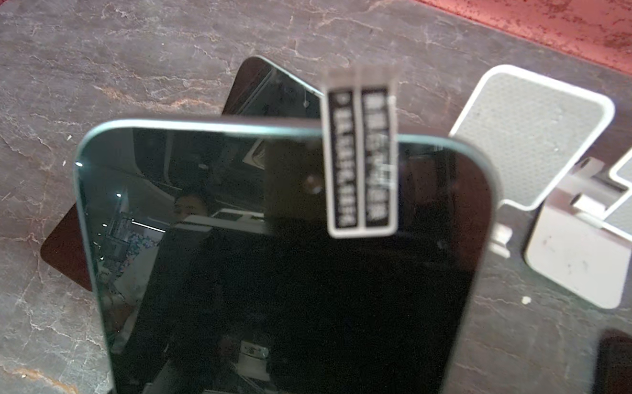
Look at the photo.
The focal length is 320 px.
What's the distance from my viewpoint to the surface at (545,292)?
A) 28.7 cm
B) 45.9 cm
A) 28.7 cm
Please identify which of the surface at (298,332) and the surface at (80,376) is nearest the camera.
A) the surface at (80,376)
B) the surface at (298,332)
B) the surface at (298,332)
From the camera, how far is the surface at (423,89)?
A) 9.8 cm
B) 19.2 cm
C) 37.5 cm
C) 37.5 cm
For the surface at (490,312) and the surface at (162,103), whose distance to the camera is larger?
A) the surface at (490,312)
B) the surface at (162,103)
B) the surface at (162,103)
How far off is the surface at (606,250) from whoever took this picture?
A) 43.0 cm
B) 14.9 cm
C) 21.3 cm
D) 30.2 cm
D) 30.2 cm
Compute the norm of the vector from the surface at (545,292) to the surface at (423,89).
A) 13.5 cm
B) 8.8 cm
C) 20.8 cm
C) 20.8 cm
